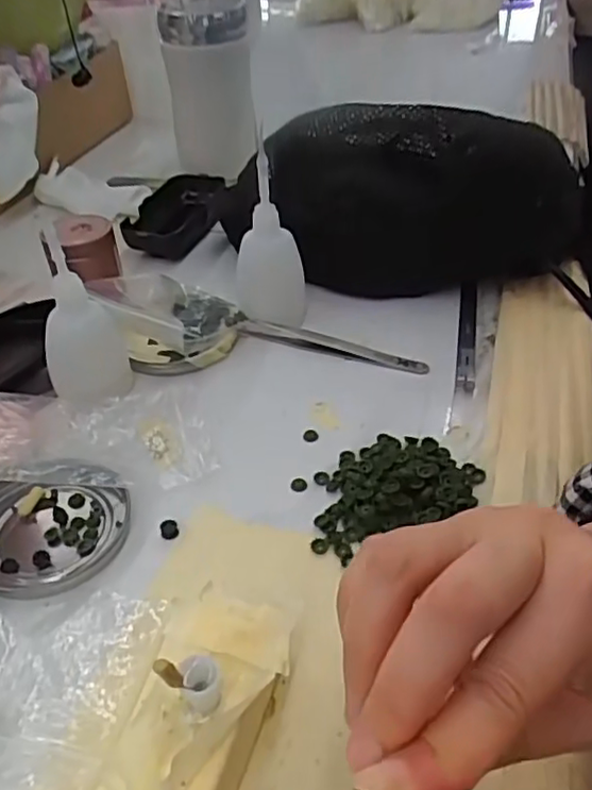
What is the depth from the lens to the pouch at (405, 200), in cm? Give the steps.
Edges: (270, 195), (581, 195)
Real size across the view: about 21.9 cm
Size in pixels = 581 - 270 = 311 px
Focal length: about 670 px
Distance from the camera = focal length * real size / size in pixels = 670 * 21.9 / 311 = 47.2 cm
